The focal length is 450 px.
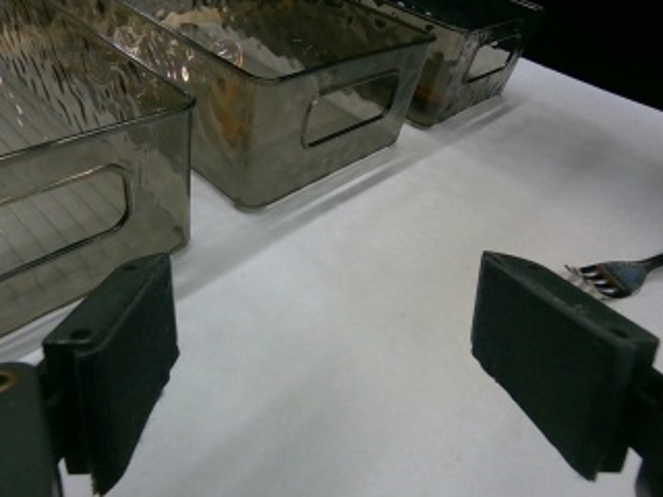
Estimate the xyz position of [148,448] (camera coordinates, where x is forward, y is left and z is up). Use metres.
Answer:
(0.147, 0.062, -0.068)

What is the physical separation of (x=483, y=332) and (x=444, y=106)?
29.9 centimetres

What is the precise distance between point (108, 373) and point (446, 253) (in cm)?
21.8

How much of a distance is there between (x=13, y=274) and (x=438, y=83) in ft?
0.99

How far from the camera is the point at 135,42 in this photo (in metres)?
0.24

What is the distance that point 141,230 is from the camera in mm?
186

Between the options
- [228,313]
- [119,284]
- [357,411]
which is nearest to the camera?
[119,284]

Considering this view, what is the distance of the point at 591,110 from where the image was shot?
0.47 m

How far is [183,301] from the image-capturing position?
0.19m

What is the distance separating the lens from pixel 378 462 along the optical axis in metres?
0.16

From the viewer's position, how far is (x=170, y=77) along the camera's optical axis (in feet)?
0.77

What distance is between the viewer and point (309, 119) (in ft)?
0.77

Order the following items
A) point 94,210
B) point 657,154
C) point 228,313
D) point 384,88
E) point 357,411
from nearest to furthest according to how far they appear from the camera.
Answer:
1. point 357,411
2. point 228,313
3. point 94,210
4. point 384,88
5. point 657,154

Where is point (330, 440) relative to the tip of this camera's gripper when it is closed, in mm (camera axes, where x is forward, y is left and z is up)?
(50, 0, -62)

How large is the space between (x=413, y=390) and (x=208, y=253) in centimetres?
11.4

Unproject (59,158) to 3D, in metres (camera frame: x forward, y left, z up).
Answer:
(0.136, 0.087, 0.029)

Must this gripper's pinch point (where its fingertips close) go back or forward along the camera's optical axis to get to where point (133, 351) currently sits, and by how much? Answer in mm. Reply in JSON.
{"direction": "back", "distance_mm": 41}

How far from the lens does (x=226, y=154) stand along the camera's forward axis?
232 mm

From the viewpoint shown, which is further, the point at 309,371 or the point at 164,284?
the point at 309,371

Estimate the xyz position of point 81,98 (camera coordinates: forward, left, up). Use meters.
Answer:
(0.238, 0.139, 0.084)

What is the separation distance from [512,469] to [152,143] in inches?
7.13

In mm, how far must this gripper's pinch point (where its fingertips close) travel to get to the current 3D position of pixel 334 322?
94

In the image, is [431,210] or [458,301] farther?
[431,210]

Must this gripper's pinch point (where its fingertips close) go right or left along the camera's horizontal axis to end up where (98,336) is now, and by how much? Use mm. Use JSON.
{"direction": "left", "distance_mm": 33}

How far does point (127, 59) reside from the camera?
0.19 m

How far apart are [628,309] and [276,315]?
7.54 inches

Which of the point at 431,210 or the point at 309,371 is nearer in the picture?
the point at 309,371
